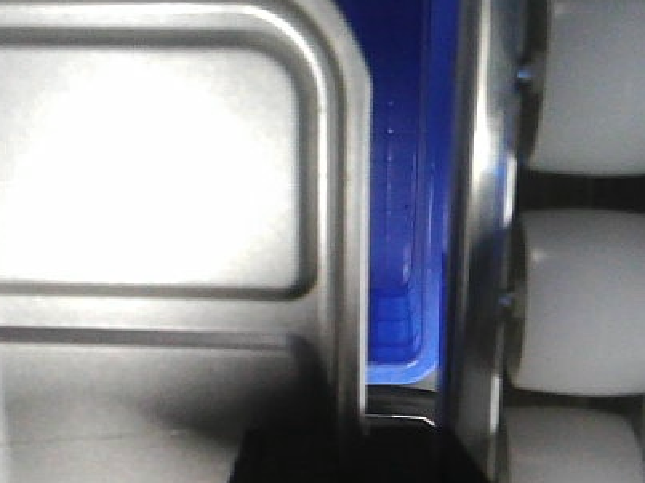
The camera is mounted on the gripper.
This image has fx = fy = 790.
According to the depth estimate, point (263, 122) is 0.107 meters from the camera.
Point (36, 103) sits 0.110 meters from the camera.
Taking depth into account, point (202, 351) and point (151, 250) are 0.017 meters apart.
